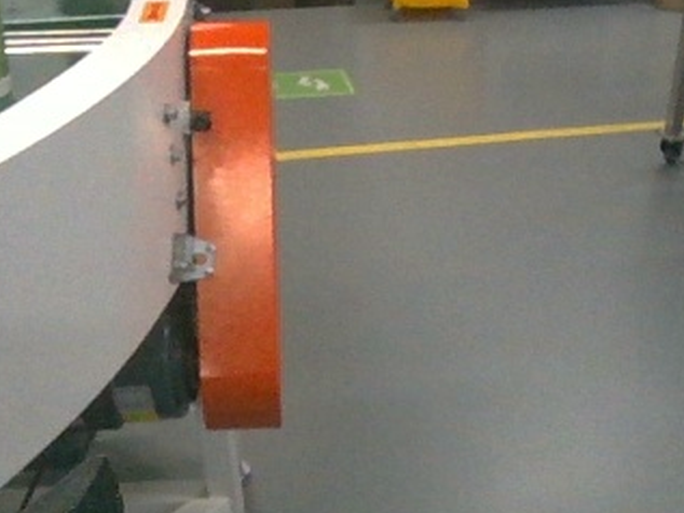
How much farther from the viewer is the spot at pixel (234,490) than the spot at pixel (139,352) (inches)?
It's 12.5 inches deeper.
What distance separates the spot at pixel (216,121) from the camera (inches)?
Looks like 36.1 inches.
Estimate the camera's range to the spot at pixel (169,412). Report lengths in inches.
37.4 inches from the camera.
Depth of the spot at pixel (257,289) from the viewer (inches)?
Around 36.3 inches.
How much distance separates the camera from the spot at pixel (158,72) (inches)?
Estimated at 32.5 inches.
